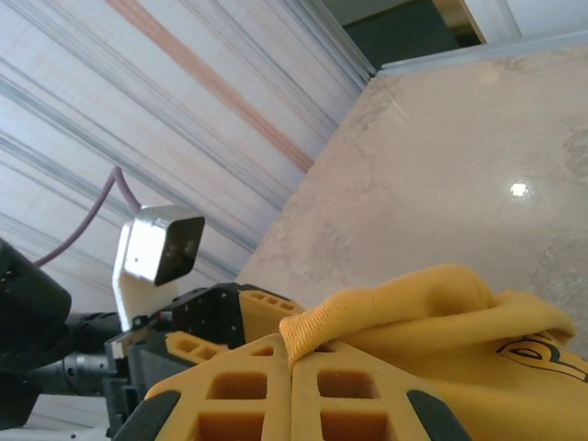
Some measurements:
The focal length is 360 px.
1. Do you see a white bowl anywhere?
no
